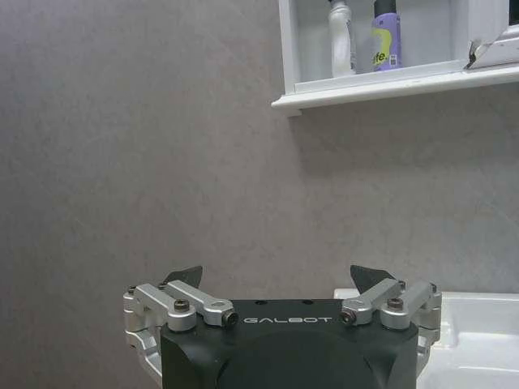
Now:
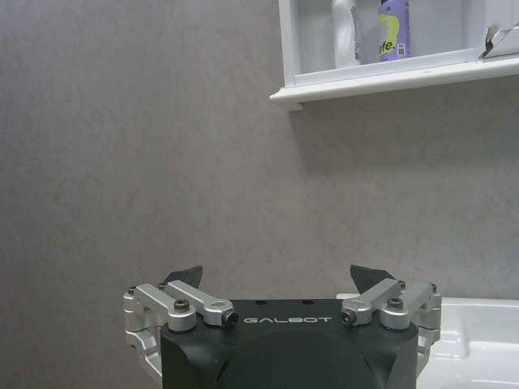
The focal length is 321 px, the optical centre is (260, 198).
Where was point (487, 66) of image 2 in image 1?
[472, 76]
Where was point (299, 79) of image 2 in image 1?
[299, 87]
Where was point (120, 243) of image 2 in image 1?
[127, 242]
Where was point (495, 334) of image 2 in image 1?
[483, 325]
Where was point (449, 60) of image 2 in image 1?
[437, 70]
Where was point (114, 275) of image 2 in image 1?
[121, 272]
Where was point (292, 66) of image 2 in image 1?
[292, 74]
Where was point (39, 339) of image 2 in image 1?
[46, 335]
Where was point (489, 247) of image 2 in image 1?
[477, 244]
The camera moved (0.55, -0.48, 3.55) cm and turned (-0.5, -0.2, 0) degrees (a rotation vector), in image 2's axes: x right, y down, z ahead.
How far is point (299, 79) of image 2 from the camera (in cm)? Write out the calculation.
Same point in image 1: (299, 87)
Lens distortion: small
Without the rotation = (299, 87) rotated by (0.5, 0.2, 0) degrees = (300, 84)
Disparity in y = 84 − 79 = 5 px, too small to triangulate
Depth ≈ 50.9 cm
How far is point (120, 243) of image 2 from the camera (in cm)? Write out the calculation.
Same point in image 1: (127, 242)
Lens distortion: small
Without the rotation = (127, 242) rotated by (0.5, 0.2, 0) degrees = (128, 239)
Disparity in x = 128 − 120 = 8 px, too small to triangulate
Depth ≈ 79.0 cm
